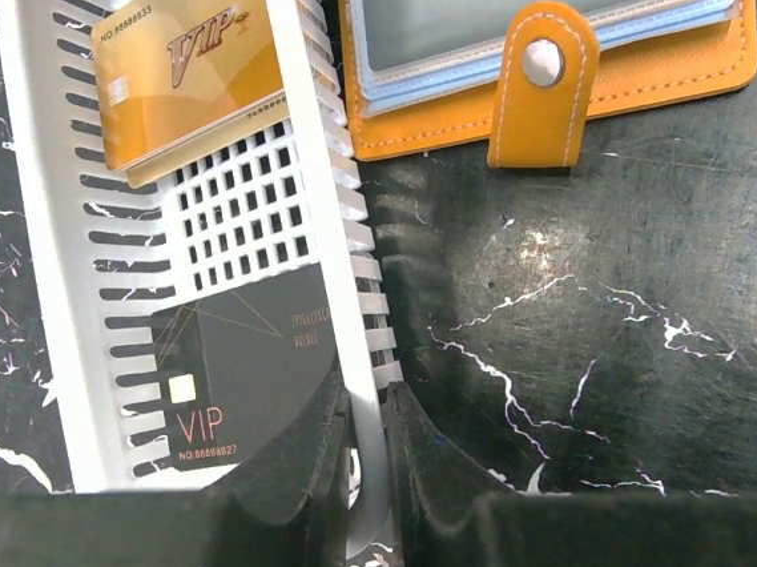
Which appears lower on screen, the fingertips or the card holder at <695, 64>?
The fingertips.

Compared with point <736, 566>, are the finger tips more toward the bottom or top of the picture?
Top.

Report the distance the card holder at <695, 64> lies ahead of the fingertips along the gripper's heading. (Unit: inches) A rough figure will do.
2 in.

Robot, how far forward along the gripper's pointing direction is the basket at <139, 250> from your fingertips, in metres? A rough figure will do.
0.07 m.

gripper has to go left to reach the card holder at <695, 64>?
No.

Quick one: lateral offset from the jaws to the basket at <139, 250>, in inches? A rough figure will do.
Left 3 in.

